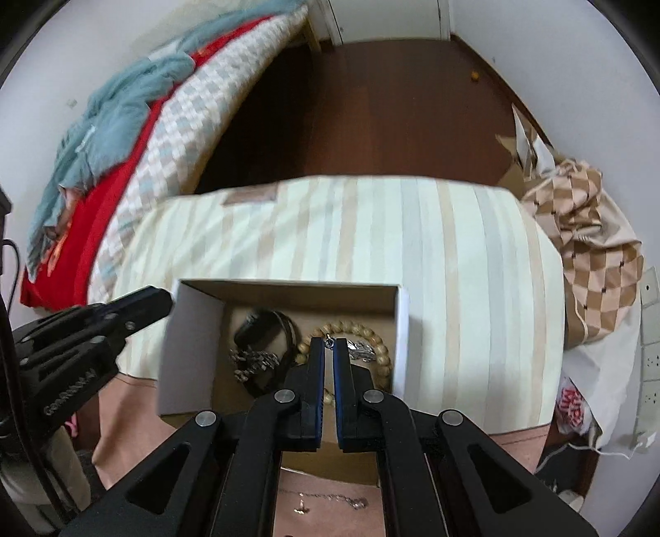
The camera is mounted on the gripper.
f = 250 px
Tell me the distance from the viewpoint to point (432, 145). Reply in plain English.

As far as I can tell, point (432, 145) is 79.7 cm from the camera.

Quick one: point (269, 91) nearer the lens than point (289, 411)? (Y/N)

N

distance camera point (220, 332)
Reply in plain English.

The estimated depth of point (220, 332) from the camera is 23.1 cm.

